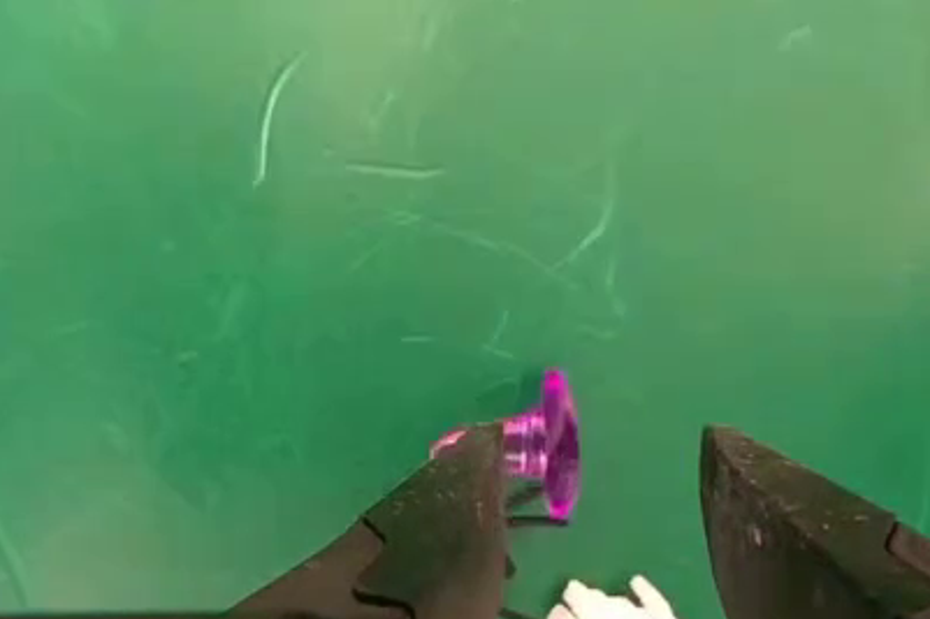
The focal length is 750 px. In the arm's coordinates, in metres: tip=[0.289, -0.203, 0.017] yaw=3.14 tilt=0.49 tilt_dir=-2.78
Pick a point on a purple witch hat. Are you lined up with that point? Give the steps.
Purple witch hat: pixel (543, 448)
Spot straight below the gripper: (571, 437)
Error right in the image ≈ -0.004 m
Error up in the image ≈ -0.001 m
Image right, in the arm's axes = (cos(yaw), sin(yaw)) = (cos(3.14), sin(3.14)) = (-1.000, 0.002)
Image up, in the arm's axes = (-sin(yaw), cos(yaw)) = (-0.002, -1.000)
Move = error right · image right + error up · image up = -0.004 · (-1.000, 0.002) + (-0.001) · (-0.002, -1.000) = (0.004, 0.001) m
Goal = tip + move = (0.289, -0.203) + (0.004, 0.001) = (0.293, -0.202) m
Length of the move = √(0.004² + 0.001²) = 0.004 m
Lined up (within 0.02 m)? 0.004 < 0.02, so yes
